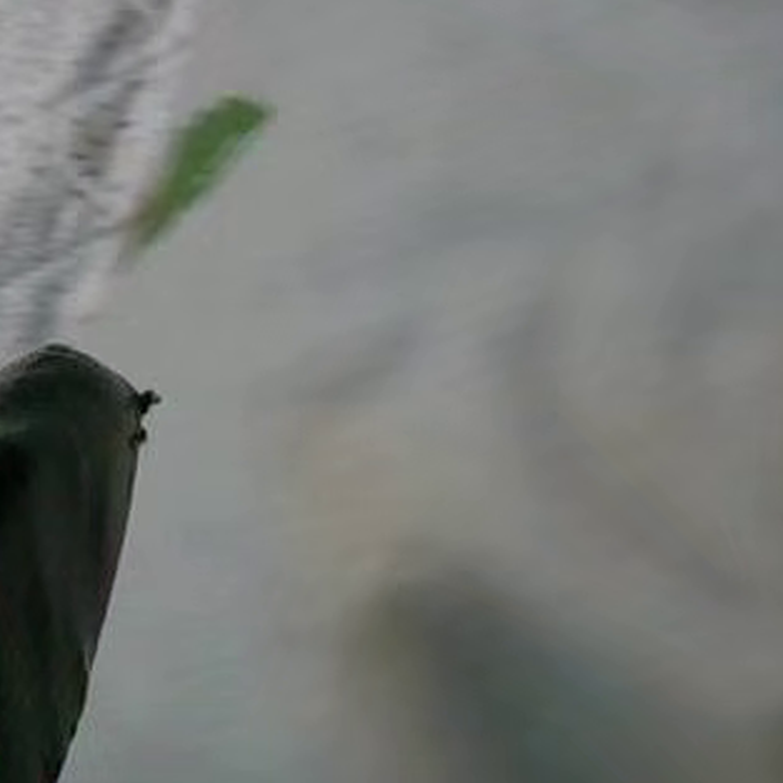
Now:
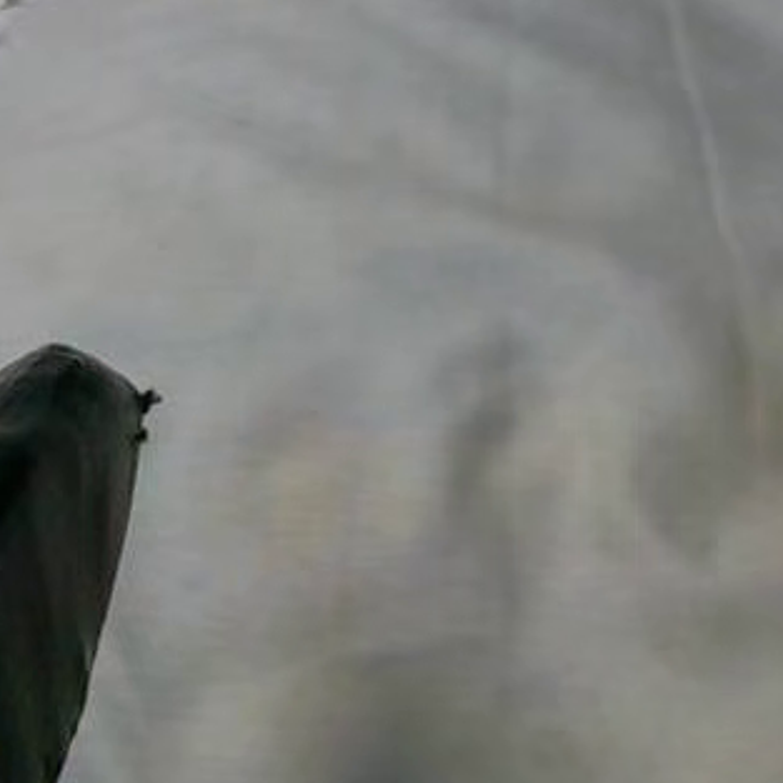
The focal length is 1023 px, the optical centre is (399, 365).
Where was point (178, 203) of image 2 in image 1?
[508, 45]
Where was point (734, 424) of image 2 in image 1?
out of view
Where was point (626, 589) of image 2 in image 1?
out of view
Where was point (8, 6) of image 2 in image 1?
out of view
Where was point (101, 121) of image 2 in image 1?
out of view
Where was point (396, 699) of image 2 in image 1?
out of view
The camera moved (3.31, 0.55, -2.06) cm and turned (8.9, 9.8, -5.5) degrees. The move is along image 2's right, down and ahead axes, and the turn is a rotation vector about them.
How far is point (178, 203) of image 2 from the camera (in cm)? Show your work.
Match in image 1: (508, 45)
Lens distortion: small
With the camera's turn undone = (508, 45) rotated by (-8.9, -9.8, 5.5) degrees = (353, 217)
Shift in x = 353 - 178 = 175 px
Pixels from centre = 353 - 399 = -46 px
Depth = (focal length × move right - pixels from centre × move ahead) / shift = (1023 × 3.31 - (-46) × (-2.06)) / 175 = (3386.13 - 94.76) / 175 = 3291.37 / 175 = 18.8 cm
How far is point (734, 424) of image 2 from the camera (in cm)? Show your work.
Match in image 1: out of view, so can't triangulate
Estimated depth ≈ 13.3 cm
